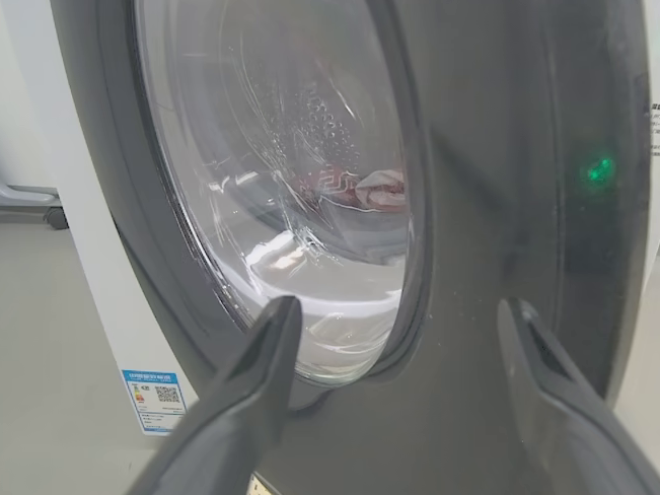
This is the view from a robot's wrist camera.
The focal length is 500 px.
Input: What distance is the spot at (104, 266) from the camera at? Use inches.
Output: About 22 in.
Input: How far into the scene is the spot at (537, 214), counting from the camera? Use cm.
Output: About 11 cm.
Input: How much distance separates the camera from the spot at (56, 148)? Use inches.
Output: It's about 19 in away.
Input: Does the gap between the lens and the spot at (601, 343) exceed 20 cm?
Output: no
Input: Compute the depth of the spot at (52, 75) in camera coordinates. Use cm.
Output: It's roughly 45 cm from the lens.
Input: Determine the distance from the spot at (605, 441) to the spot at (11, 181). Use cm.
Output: Around 145 cm, point to point.
